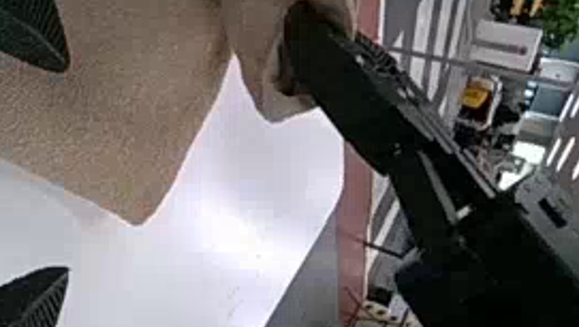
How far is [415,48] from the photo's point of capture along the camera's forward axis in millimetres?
4798

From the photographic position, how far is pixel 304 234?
0.740m

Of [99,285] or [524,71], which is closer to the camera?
[99,285]

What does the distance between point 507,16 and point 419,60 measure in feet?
14.464

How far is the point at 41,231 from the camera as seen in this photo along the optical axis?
288 millimetres

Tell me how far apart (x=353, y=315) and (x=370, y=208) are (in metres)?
1.557

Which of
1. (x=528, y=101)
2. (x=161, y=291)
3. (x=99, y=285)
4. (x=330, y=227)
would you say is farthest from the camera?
(x=528, y=101)

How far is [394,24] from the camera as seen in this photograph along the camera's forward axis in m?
3.861

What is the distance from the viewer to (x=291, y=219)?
67.1 cm

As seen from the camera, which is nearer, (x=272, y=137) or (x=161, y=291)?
(x=161, y=291)

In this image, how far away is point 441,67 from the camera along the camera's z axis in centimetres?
651.8

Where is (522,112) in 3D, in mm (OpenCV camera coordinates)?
(4545, -1005, 9573)

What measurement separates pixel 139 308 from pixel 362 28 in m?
3.022

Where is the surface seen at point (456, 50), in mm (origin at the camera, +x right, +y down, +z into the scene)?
(2405, -1651, 7025)

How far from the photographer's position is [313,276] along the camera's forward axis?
4.096m

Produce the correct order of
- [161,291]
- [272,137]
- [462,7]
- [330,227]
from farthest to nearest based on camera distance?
[462,7], [330,227], [272,137], [161,291]

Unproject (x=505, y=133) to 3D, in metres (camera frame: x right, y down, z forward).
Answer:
(4.265, -0.591, 9.669)

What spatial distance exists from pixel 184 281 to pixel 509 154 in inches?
400.37

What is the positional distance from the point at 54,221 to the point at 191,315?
0.247 metres

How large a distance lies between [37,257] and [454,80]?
26.553 ft

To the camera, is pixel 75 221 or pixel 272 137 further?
pixel 272 137

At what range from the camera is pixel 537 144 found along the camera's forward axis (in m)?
9.524

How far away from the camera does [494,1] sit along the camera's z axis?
28.129 ft
